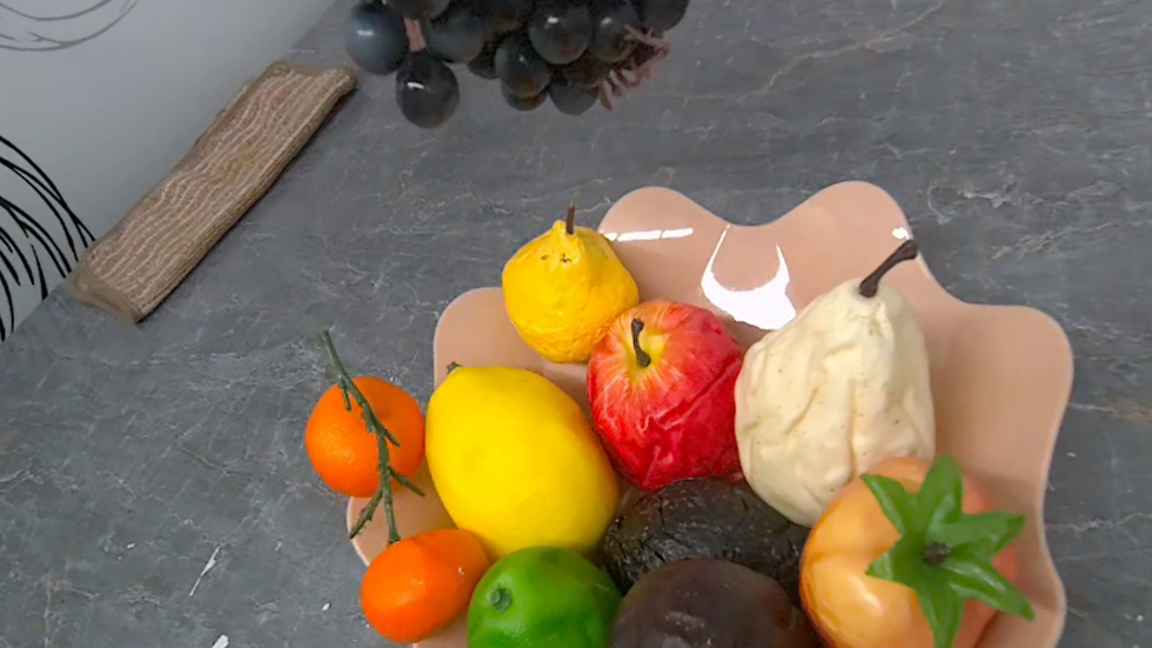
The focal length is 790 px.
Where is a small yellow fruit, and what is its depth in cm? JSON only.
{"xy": [568, 291], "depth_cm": 31.5}
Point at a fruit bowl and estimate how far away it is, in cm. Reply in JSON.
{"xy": [1012, 363], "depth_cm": 26.1}
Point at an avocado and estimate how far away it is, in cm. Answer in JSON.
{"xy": [702, 521], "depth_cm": 26.3}
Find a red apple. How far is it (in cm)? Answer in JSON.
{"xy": [665, 396], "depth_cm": 28.5}
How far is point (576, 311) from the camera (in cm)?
31.6
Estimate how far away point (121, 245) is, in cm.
59.1
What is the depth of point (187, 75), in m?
0.718
